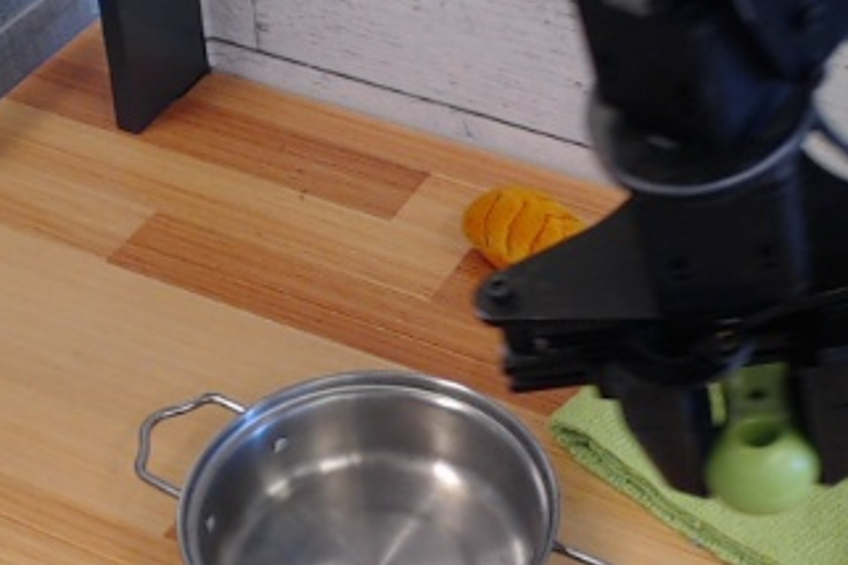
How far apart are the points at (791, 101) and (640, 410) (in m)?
0.081
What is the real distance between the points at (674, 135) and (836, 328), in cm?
6.5
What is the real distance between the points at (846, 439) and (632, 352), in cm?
5.1
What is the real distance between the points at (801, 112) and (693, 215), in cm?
2.8
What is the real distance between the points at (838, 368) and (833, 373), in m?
0.002
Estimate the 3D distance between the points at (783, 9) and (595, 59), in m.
0.037
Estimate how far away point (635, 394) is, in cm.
32.5
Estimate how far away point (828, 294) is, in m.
0.304
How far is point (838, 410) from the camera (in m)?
0.328
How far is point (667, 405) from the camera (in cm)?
32.8
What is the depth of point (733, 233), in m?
0.289
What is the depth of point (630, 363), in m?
0.323
